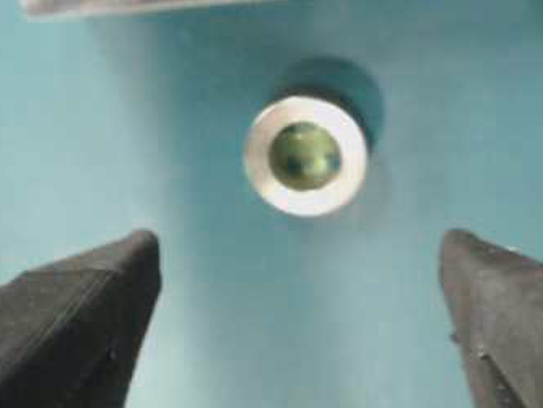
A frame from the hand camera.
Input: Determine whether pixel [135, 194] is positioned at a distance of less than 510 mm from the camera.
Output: Yes
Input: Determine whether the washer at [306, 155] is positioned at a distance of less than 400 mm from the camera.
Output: Yes
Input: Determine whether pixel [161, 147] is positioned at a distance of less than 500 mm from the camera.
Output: Yes
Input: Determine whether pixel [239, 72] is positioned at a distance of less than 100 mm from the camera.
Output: No
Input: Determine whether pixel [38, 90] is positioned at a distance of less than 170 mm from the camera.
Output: No
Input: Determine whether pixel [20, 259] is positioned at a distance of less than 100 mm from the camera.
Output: No
